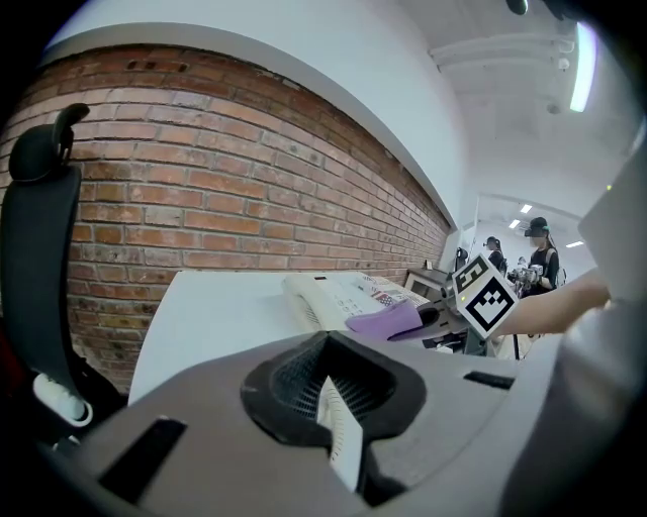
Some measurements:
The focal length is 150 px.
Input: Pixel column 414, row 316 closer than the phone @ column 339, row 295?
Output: yes
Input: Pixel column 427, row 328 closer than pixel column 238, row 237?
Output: yes
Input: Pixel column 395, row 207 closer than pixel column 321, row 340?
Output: no
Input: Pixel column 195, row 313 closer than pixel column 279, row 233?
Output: yes
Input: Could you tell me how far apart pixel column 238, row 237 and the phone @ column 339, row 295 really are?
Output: about 0.360 metres
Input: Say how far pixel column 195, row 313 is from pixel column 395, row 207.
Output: about 1.079 metres
